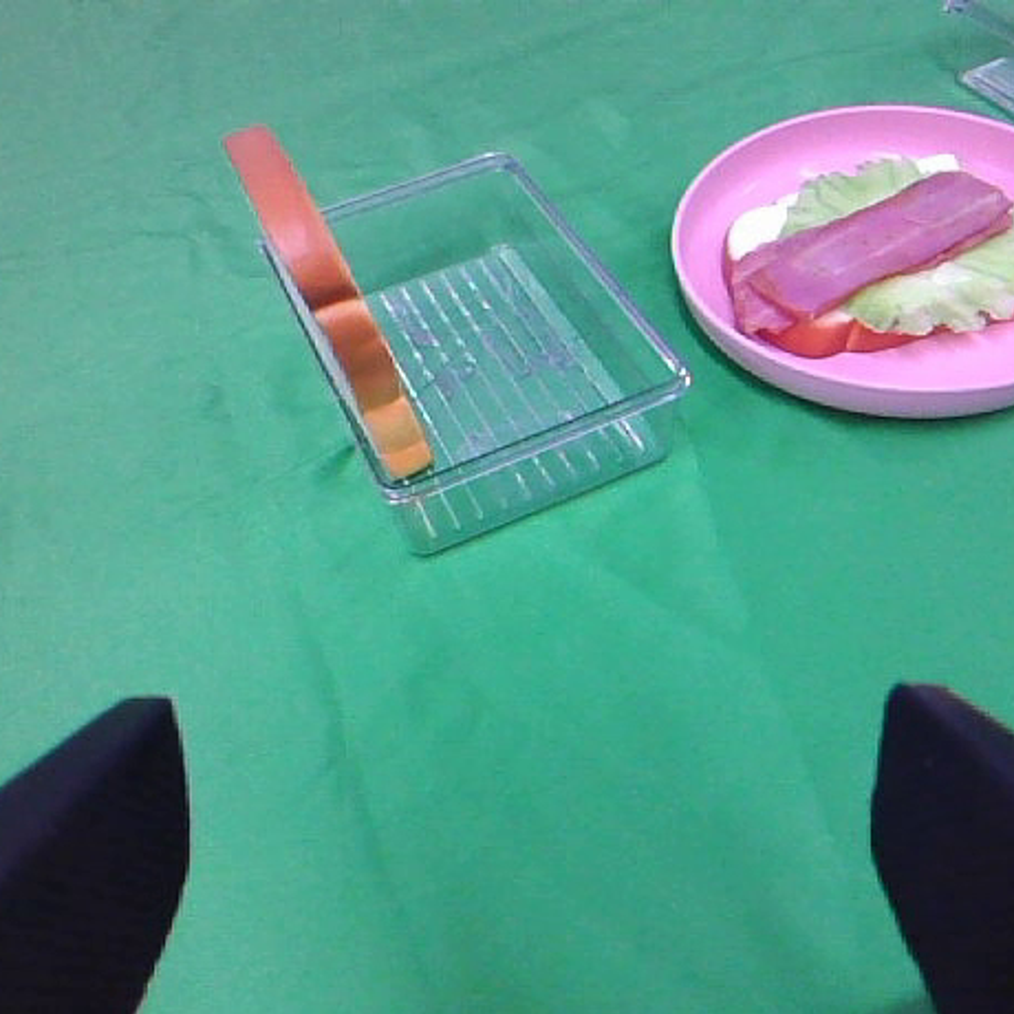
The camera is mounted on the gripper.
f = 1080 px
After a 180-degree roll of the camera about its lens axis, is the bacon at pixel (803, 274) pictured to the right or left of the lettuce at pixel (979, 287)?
Right

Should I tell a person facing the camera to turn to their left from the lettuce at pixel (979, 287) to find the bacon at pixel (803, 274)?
No

